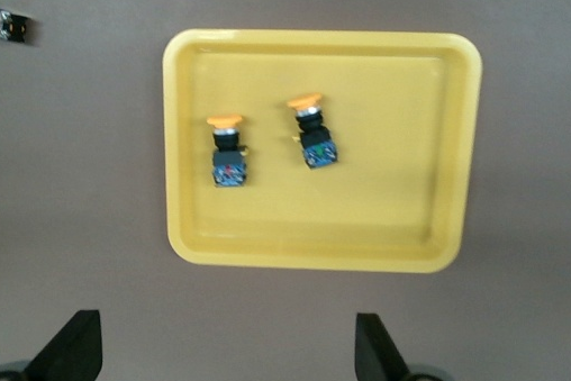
What is the distance between the tray seen at x=383, y=209 and the yellow-orange cap seen at x=220, y=121, measured point to point in centimetres? Format: JSON
Answer: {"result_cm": 21.8}
i wonder if the tray seen at x=383, y=209 is wider than 40 cm
Format: JSON
Answer: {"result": false}
At what distance from the camera does the yellow-orange cap seen at x=220, y=121 appear in centimetres? Format: JSON
Answer: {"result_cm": 47.1}
what depth is the tray seen at x=383, y=209 at
[centimetres] Format: JSON
Answer: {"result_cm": 51.5}
